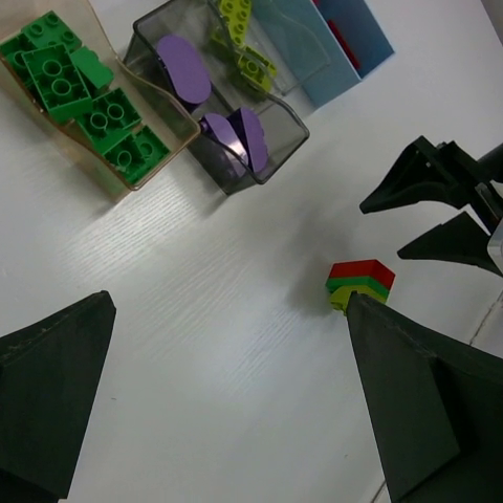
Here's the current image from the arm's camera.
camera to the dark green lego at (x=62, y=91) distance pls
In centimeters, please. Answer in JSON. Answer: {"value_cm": 30}
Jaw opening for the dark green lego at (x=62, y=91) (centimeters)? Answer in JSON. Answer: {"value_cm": 3}
